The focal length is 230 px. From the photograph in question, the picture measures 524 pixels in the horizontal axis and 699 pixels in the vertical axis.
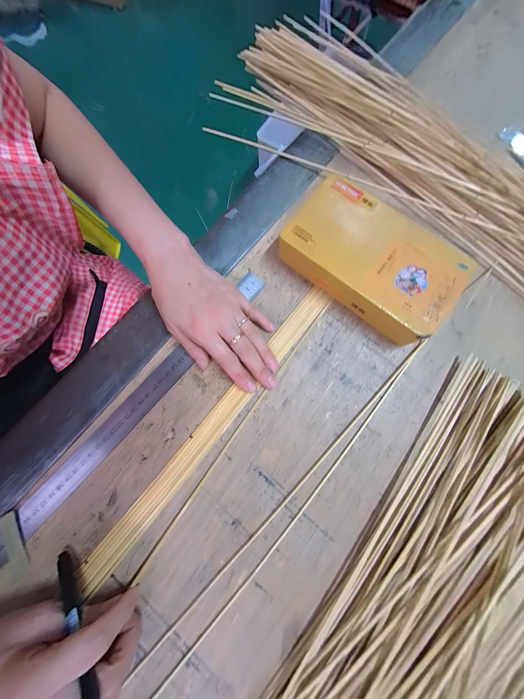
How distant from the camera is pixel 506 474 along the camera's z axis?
0.667 feet

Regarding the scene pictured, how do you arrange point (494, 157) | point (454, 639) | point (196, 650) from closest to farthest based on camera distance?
1. point (454, 639)
2. point (196, 650)
3. point (494, 157)

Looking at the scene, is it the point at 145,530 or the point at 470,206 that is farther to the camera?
the point at 470,206

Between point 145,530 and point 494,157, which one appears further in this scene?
point 494,157

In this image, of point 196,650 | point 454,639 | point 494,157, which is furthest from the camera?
point 494,157

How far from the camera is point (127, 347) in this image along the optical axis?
0.831ft

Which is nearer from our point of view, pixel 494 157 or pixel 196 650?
pixel 196 650

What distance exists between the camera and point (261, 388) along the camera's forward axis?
247 millimetres

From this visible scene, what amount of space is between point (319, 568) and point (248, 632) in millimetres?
83

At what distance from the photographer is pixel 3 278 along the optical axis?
178 millimetres

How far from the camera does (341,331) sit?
259 millimetres

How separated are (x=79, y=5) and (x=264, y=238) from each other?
2.180 m

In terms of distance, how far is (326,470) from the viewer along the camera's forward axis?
0.230 metres

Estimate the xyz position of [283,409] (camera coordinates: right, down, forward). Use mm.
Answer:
(23, 64, 243)

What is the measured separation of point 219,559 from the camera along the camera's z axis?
0.705 feet

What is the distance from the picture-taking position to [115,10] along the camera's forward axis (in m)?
1.224

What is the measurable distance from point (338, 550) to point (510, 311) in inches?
12.63

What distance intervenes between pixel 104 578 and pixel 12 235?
1.010 feet

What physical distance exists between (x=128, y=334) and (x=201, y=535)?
0.720 ft

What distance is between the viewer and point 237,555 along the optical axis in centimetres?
21.5

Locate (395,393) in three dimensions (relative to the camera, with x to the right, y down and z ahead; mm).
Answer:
(143, 47, 245)

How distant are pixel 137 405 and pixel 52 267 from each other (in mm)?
156

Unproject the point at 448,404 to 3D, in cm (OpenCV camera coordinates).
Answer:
(19.6, 5.8, 24.0)
